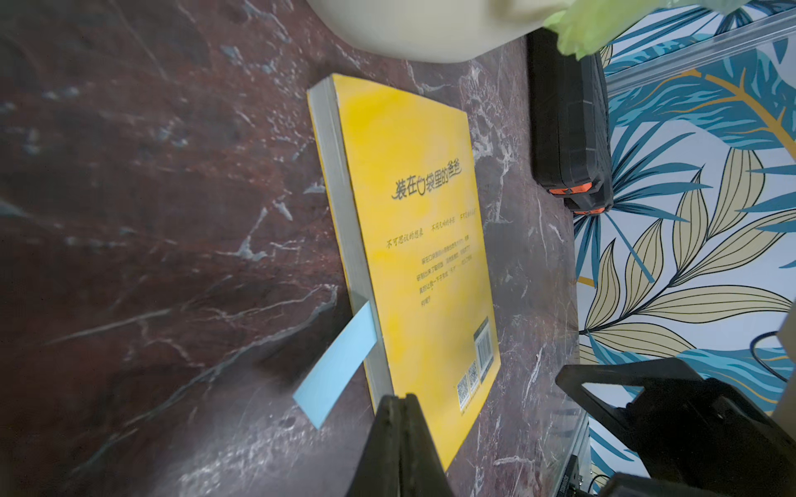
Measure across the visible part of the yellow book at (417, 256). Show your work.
Real span ≈ 21.1 cm
Edge pixels: (382, 85), (457, 450)
Apparent span = sqrt((457 - 382)^2 + (450 - 85)^2) = 373 px
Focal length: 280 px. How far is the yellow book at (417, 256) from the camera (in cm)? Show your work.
Distance = focal length * real span / apparent span = 280 * 21.1 / 373 = 15.8 cm
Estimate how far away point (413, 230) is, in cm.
15.8
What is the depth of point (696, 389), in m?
0.173
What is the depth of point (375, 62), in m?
0.169
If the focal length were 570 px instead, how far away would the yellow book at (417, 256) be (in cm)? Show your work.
Distance = focal length * real span / apparent span = 570 * 21.1 / 373 = 32.2 cm
